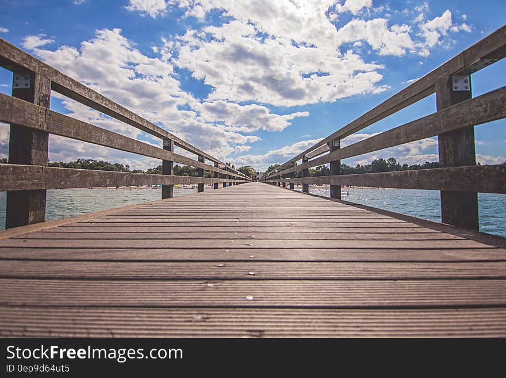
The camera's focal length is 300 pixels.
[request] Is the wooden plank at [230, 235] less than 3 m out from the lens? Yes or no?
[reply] Yes.
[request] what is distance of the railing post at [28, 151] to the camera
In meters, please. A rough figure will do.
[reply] 1.9 m.
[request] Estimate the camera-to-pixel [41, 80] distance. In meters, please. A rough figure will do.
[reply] 1.9 m.
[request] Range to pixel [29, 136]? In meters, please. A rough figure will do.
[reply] 1.9 m.
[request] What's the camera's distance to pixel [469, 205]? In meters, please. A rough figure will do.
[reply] 2.0 m.
